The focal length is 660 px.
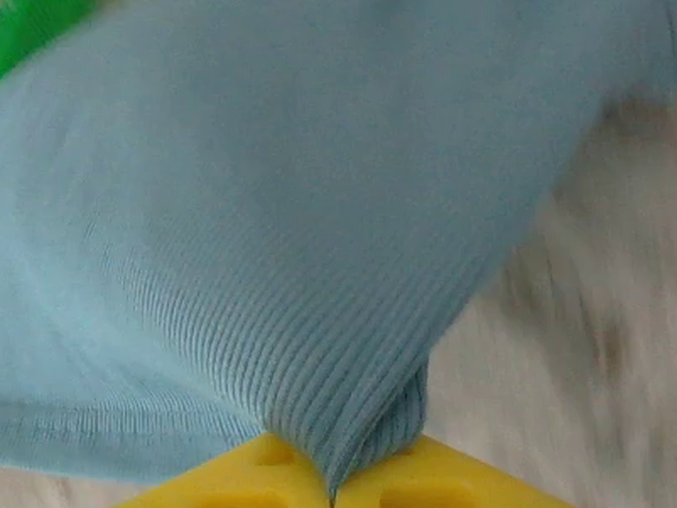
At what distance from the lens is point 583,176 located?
357 millimetres

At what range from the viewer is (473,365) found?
1.168 feet

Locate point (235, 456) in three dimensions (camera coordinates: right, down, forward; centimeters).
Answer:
(-1.3, 2.4, 8.2)

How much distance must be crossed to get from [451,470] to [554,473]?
27.6cm

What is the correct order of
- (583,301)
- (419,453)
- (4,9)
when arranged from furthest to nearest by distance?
(4,9), (583,301), (419,453)

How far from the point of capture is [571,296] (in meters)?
0.34

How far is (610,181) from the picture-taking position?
0.35m

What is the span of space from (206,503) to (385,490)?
0.063ft

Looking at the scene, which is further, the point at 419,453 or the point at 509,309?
the point at 509,309

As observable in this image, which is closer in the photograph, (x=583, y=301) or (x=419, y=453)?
(x=419, y=453)

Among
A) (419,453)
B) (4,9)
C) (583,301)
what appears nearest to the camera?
(419,453)

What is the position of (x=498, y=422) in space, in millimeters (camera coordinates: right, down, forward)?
(81, 85, 343)

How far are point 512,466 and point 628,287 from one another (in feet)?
0.35

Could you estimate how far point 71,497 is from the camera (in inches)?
17.62

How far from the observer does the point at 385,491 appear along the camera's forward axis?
0.07 m

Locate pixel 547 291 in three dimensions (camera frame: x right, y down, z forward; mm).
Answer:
(109, 19, 350)

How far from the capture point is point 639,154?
0.35m

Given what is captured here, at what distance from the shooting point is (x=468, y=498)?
7.2cm

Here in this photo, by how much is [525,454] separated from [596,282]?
9.3 cm

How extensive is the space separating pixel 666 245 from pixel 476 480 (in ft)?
0.97

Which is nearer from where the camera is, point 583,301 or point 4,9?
point 583,301

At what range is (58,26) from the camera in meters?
0.55

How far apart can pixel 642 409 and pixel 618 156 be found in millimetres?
130
